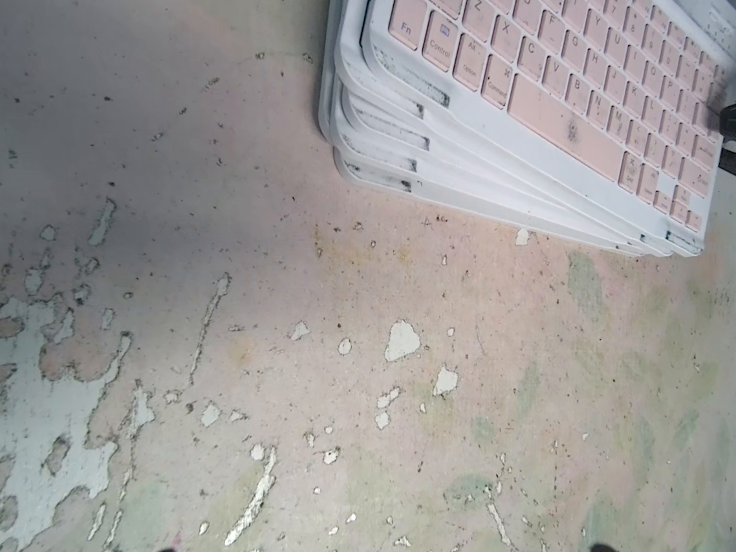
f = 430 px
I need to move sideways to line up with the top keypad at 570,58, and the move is 3.5 inches to the right.
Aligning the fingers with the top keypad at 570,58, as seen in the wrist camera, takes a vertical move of 3.5 inches up.
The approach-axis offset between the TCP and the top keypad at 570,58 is 6.9 inches.
